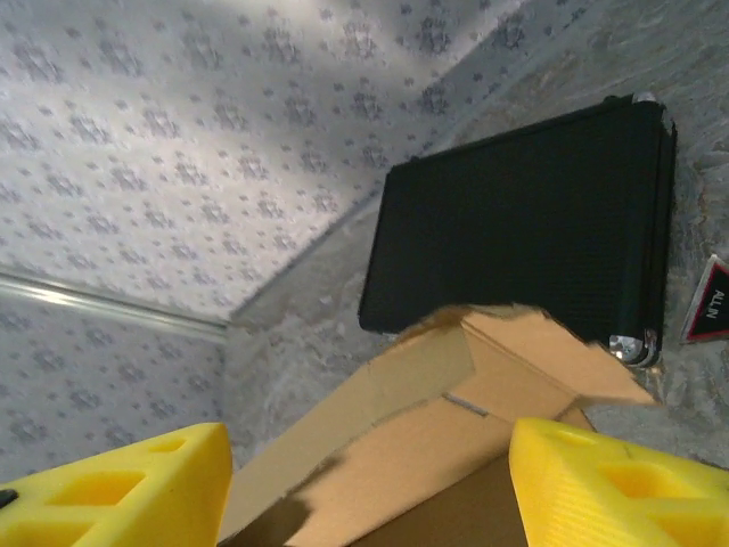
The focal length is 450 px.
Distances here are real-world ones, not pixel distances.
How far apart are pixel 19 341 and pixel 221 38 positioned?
0.605 metres

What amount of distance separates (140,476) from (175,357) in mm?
903

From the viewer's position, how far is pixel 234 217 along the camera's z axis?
0.707m

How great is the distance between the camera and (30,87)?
49.5 cm

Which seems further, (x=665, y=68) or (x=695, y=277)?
(x=665, y=68)

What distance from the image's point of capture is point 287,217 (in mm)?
722

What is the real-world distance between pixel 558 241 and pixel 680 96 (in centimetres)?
17.2

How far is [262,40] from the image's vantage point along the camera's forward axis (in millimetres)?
485

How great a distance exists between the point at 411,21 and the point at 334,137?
177mm

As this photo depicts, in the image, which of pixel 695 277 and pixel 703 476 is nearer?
pixel 703 476

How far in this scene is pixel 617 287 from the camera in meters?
0.307

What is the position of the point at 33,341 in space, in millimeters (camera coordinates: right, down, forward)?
(-557, 113, 738)

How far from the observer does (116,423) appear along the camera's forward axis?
75.9 centimetres

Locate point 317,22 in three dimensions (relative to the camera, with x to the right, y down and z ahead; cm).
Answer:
(-5.3, -27.1, 47.5)

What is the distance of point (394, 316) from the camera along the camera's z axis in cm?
46.7

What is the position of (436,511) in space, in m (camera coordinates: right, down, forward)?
(0.046, 0.155, 0.290)

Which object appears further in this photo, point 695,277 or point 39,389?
point 39,389

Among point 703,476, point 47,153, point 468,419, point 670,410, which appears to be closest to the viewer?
point 703,476

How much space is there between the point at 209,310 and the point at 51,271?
28.4 cm

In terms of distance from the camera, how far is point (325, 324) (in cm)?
67.0

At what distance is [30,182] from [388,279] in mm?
517

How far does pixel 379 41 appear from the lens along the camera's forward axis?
50.1 centimetres

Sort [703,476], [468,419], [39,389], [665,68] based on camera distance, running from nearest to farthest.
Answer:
[703,476], [468,419], [665,68], [39,389]
